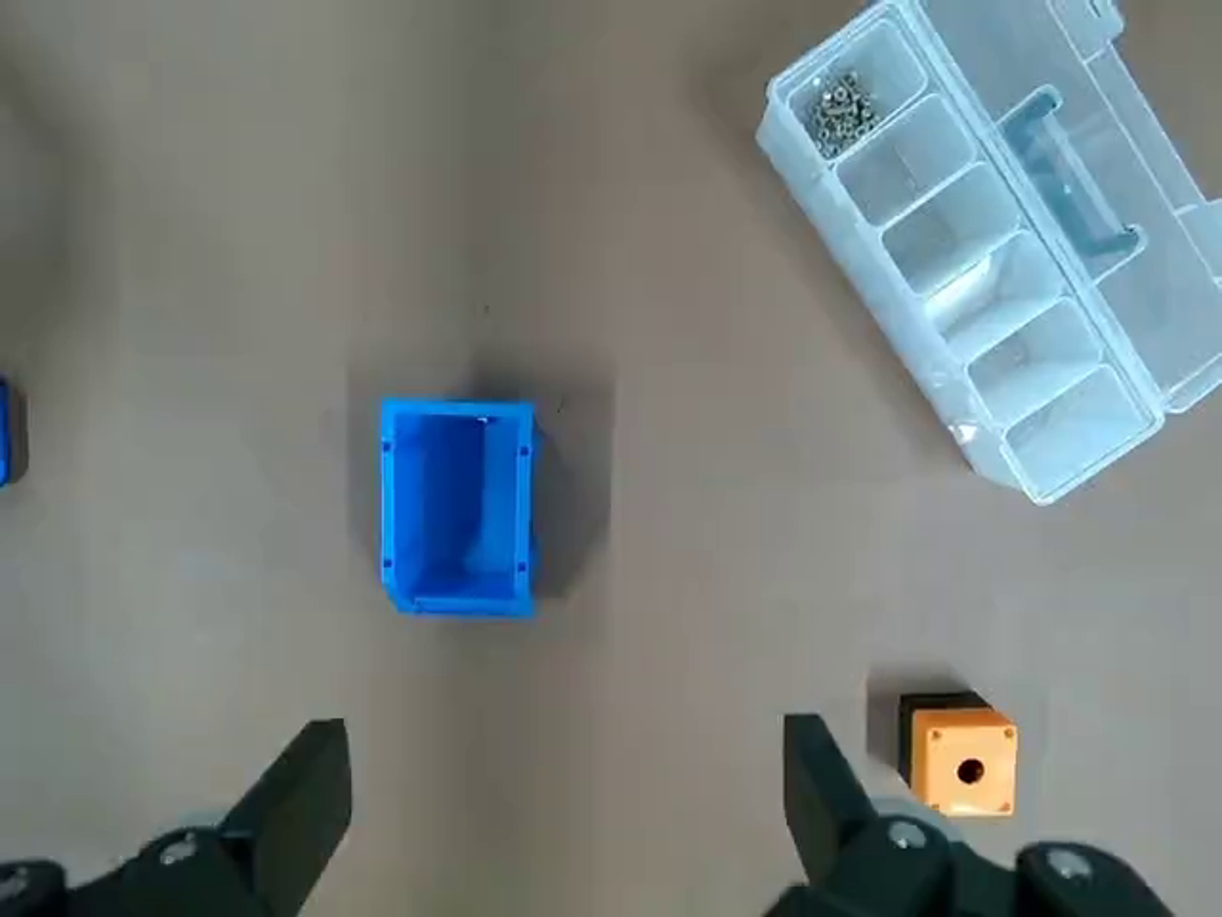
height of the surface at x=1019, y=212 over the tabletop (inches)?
3.8
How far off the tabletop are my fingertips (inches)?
18.8
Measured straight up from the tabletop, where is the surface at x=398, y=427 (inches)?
2.9
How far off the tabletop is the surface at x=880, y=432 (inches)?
0.0
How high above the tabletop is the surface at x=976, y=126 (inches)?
3.9
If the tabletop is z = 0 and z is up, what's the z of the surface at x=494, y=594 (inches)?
1.5
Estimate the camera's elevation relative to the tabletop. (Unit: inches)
24.6
